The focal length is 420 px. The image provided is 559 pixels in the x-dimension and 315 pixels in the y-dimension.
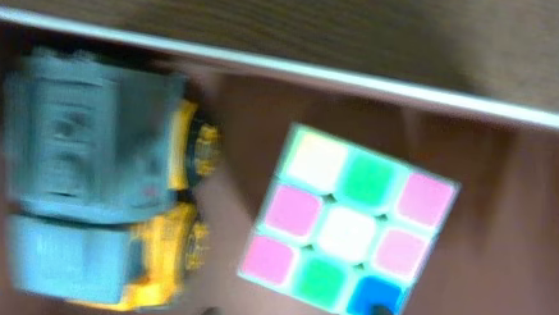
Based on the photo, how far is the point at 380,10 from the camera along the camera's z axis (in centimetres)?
18.5

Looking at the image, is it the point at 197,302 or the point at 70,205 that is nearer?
the point at 70,205

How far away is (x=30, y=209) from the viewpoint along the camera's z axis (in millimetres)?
131

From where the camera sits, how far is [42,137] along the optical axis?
0.126 metres

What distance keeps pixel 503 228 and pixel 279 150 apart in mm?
111

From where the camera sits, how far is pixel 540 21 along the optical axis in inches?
7.11

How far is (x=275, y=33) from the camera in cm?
18.9

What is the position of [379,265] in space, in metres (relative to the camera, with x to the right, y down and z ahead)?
(0.034, 0.037, 0.138)

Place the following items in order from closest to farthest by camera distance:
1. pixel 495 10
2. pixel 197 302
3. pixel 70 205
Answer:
pixel 70 205 → pixel 495 10 → pixel 197 302

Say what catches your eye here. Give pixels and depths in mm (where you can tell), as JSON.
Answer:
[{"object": "shallow cardboard box", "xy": [260, 67]}, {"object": "puzzle cube", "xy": [348, 229], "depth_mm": 138}]

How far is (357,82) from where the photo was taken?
0.338 feet

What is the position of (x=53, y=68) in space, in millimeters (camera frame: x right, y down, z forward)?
(-68, -27, 125)

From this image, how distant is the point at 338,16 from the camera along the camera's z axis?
18.6 centimetres

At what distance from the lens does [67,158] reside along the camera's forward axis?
12.8 cm

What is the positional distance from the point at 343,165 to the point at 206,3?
10.4 centimetres

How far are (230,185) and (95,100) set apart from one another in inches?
3.27

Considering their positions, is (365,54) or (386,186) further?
(365,54)

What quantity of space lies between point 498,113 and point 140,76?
0.103 meters
